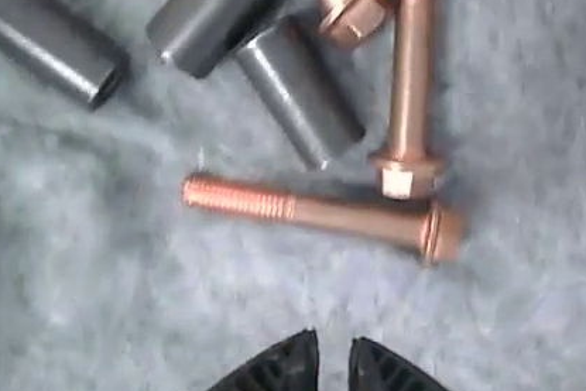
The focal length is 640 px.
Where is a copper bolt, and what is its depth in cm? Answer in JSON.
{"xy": [431, 230], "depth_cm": 17.1}
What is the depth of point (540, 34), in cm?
16.5
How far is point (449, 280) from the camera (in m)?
0.191
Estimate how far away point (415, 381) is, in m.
0.114
